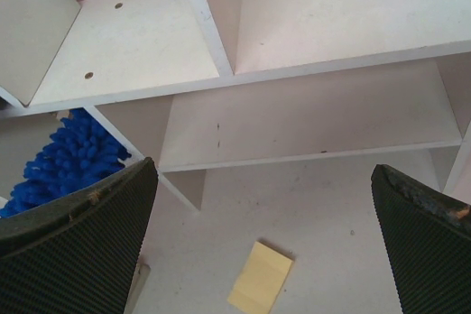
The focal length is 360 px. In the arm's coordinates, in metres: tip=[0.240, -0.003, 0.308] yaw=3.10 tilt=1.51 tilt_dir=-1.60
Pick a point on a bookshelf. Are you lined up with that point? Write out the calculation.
Bookshelf: at (341, 8)
Where the gripper would land, going straight down: (333, 305)
Gap right in the image ≈ 0.047 m
Gap up in the image ≈ 0.165 m
Image right, in the arm's axes = (cos(yaw), sin(yaw)) = (cos(3.10), sin(3.10)) = (-0.999, 0.042)
Image up, in the arm's axes = (-sin(yaw), cos(yaw)) = (-0.042, -0.999)
Move = gap right · image right + gap up · image up = 0.047 · (-0.999, 0.042) + 0.165 · (-0.042, -0.999) = (-0.054, -0.163) m
Target = tip + move = (0.240, -0.003) + (-0.054, -0.163) = (0.186, -0.166) m
Distance to move = √((-0.054)² + (-0.163)²) = 0.172 m
Lined up (within 0.02 m)? 0.172 ≥ 0.02, so no
